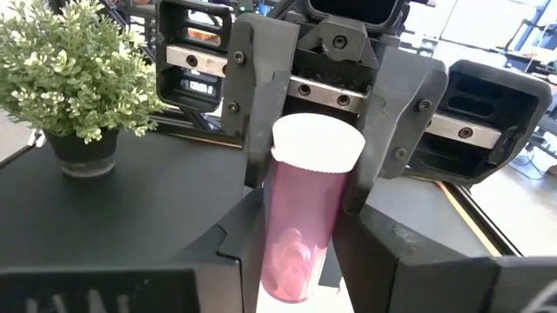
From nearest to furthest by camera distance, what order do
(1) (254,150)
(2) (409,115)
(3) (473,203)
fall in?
1. (1) (254,150)
2. (2) (409,115)
3. (3) (473,203)

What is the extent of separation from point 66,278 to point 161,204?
371 mm

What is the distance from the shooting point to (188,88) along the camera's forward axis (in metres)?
0.161

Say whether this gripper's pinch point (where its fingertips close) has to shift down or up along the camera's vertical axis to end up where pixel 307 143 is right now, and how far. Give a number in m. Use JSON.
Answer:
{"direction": "up", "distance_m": 0.021}

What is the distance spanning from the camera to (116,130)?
388 millimetres

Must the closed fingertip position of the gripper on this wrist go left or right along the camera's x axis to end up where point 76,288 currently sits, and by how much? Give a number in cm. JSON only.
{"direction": "left", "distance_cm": 3.5}

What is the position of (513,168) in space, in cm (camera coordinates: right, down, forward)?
(218.3, 12.9, 258.4)

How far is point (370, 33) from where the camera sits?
0.140m

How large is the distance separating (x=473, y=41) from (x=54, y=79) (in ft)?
13.142

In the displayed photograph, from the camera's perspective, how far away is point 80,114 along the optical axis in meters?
0.303

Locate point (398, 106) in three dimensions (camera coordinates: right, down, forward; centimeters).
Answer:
(4.4, -1.7, 10.3)

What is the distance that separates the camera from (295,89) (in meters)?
0.137

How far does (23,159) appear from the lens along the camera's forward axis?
400 mm

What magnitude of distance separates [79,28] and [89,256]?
0.791 feet

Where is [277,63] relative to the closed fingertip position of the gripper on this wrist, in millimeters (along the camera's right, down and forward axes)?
(-11, -54, 3)

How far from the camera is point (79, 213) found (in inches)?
13.38

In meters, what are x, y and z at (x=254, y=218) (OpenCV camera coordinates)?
(-0.006, 0.018, 0.079)

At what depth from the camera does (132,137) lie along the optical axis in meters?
0.498

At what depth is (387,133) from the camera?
0.096 meters

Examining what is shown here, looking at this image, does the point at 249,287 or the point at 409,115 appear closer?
the point at 249,287

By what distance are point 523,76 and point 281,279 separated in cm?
13.1

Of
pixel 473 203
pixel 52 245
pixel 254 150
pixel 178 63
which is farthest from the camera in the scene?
pixel 473 203

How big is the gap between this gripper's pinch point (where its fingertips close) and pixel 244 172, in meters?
0.376

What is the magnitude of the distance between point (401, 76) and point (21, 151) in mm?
523

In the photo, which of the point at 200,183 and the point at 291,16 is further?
the point at 200,183

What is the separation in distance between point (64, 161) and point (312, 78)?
0.379m

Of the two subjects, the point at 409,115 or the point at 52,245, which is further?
the point at 52,245
